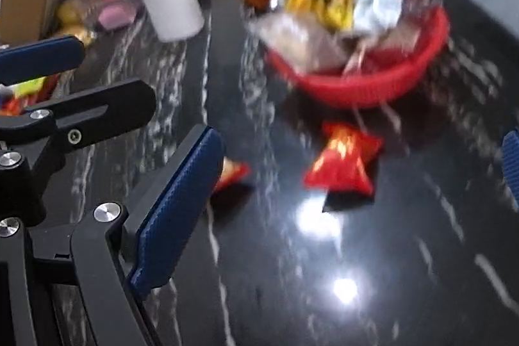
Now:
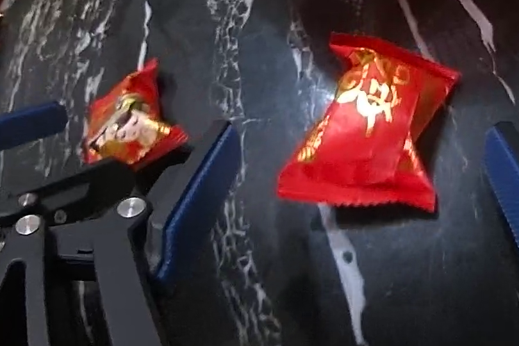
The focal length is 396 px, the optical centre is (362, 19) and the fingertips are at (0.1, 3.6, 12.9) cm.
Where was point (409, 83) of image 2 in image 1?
[358, 142]
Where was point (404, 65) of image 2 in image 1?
[356, 134]
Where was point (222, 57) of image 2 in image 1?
[260, 140]
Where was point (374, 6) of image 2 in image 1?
[341, 113]
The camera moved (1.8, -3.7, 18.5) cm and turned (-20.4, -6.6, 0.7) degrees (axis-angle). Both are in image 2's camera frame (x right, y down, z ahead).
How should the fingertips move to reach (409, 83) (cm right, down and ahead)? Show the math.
Same point in image 1: (358, 142)
Lens distortion: too large to triangulate
Estimated depth ≈ 13.0 cm
Right of the camera = (x − centre x) × depth / focal length = (409 − 362) × 13.0 / 396 = 1.5 cm
Down from the camera = (y − centre y) × depth / focal length = (83 − 19) × 13.0 / 396 = 2.1 cm
Offset = (right, down, depth) − fingertips = (1.5, 2.1, 13.0) − (0.1, 3.6, 12.9) = (1.4, -1.5, 0.1) cm
Would closing now pinch that exact spot? maybe
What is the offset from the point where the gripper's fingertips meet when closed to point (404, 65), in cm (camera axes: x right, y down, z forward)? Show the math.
Same point in image 1: (356, 134)
Lens distortion: too large to triangulate
Estimated depth ≈ 13.6 cm
Right of the camera = (x − centre x) × depth / focal length = (404 − 362) × 13.6 / 396 = 1.4 cm
Down from the camera = (y − centre y) × depth / focal length = (65 − 19) × 13.6 / 396 = 1.6 cm
Offset = (right, down, depth) − fingertips = (1.4, 1.6, 13.6) − (0.1, 3.6, 12.9) = (1.3, -2.0, 0.7) cm
Would closing now pinch that exact spot? no
